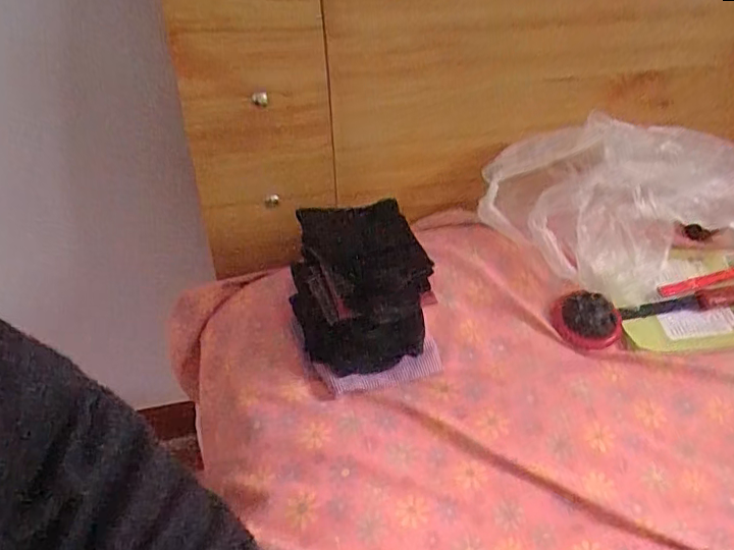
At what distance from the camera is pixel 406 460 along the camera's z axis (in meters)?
0.53

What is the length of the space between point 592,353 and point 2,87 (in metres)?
0.60

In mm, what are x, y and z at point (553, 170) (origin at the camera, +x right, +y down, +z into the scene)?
(196, -110, 608)

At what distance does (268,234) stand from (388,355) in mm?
203

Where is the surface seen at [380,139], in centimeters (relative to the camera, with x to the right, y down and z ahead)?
(1.4, -13.7, 58.8)

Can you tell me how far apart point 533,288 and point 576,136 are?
164 mm

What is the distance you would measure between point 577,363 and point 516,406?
8.7 centimetres

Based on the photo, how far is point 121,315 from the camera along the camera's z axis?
0.69 m

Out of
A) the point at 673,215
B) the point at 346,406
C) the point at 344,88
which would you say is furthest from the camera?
the point at 673,215

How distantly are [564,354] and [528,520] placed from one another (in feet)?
0.56

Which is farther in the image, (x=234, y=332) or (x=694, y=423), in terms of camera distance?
(x=234, y=332)

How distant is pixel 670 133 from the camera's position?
0.58 m

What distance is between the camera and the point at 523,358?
0.59 meters

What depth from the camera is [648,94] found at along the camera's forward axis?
0.62 m

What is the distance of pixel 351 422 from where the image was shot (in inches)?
21.84

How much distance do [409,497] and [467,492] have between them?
5.2 cm

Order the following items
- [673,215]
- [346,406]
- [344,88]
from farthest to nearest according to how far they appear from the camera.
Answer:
[673,215] > [346,406] > [344,88]

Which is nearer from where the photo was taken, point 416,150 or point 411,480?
point 411,480

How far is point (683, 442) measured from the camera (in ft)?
1.76

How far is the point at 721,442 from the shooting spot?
1.743 feet

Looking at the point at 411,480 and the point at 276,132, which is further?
the point at 276,132

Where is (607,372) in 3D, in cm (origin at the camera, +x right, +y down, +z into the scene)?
(24.2, 9.8, 58.2)

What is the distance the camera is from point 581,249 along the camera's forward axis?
58.7 cm
